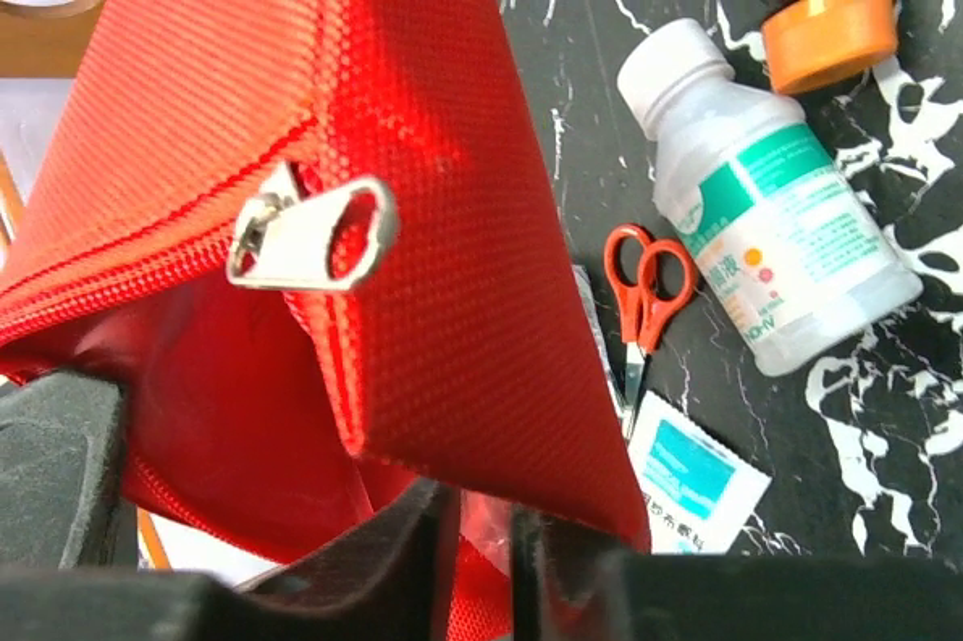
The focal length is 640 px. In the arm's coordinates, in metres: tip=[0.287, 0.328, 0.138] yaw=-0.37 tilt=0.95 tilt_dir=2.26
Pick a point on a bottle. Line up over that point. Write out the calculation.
Bottle: pixel (777, 210)
Where the gripper would land: (755, 342)
Offset right in the picture ≈ 0.019 m
Offset up in the picture ≈ 0.053 m
Picture right, in the arm's axes = (cos(yaw), sin(yaw)) = (cos(-0.37), sin(-0.37)) = (0.932, -0.362)
Picture up, in the arm's axes = (-sin(yaw), cos(yaw)) = (0.362, 0.932)
Move = offset right × picture right + offset up × picture up = 0.019 × (0.932, -0.362) + 0.053 × (0.362, 0.932) = (0.037, 0.043) m
New position = tip + move = (0.287, 0.328) + (0.037, 0.043) = (0.324, 0.371) m
Length of the move = √(0.037² + 0.043²) = 0.057 m
Lined up already (within 0.02 m)? 0.057 ≥ 0.02, so no
